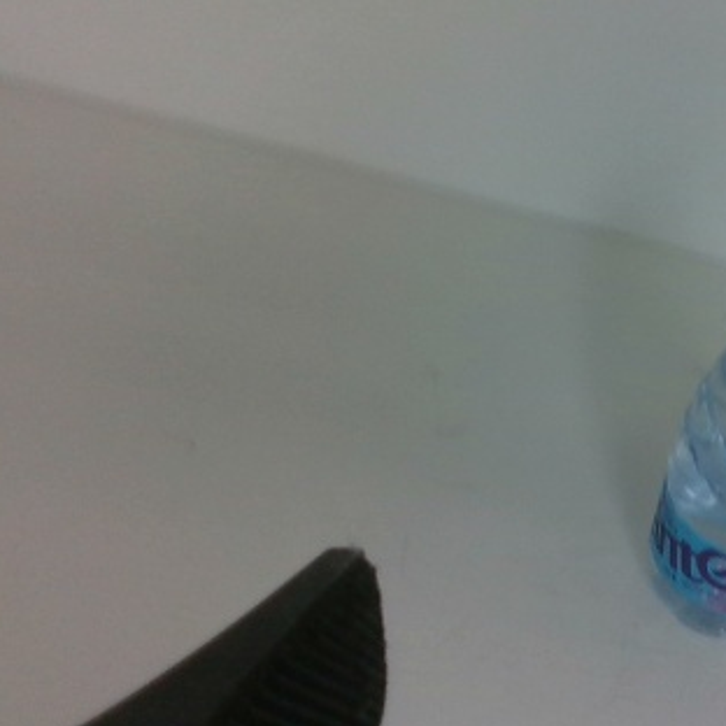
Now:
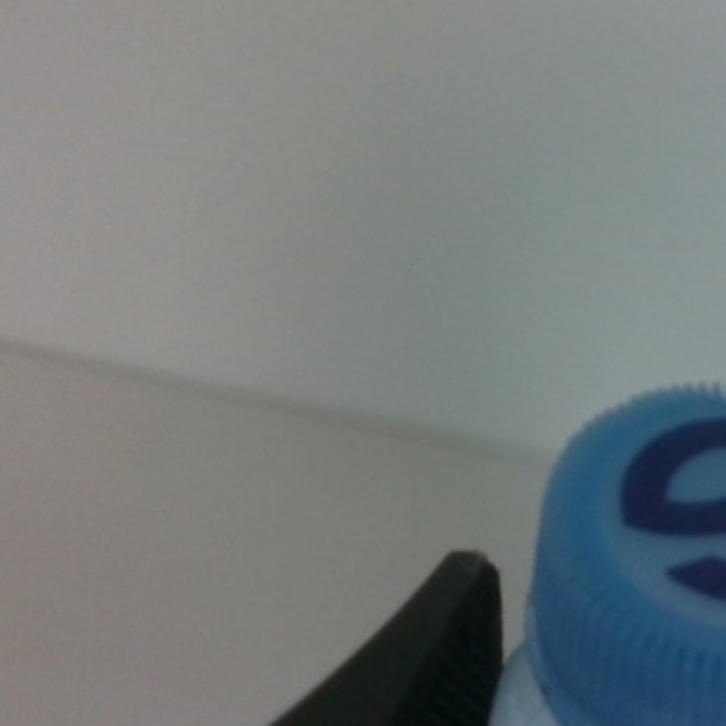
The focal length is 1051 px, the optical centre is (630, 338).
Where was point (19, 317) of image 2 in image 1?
[272, 114]
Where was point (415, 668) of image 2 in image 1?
on the gripper
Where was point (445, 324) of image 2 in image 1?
[568, 131]
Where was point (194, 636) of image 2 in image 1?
[414, 313]
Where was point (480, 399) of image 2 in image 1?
[586, 185]
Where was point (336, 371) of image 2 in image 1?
[490, 161]
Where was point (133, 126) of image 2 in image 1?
out of view
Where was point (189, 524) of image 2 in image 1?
[400, 252]
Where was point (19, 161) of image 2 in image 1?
[292, 4]
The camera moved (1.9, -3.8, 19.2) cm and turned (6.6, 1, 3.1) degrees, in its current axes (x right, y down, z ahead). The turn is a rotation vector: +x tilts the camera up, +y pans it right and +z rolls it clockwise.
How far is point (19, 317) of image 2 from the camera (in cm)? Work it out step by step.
In image 1: (272, 114)
Lens distortion: small
Corrected for the turn = (272, 114) rotated by (-6.6, -1, -3.1) degrees = (249, 257)
Parallax in x = 249 - 19 = 230 px
Pixels from centre = 249 - 630 = -381 px
Depth = (focal length * move right - pixels from centre * move ahead) / parallax = (1051 * 1.9 - (-381) * 19.2) / 230 = (1996.9 - (-7315.2)) / 230 = 9312.1 / 230 = 40.5 cm
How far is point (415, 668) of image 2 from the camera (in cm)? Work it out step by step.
In image 1: it moves with the camera, so can't triangulate
Depth ≈ 8.7 cm
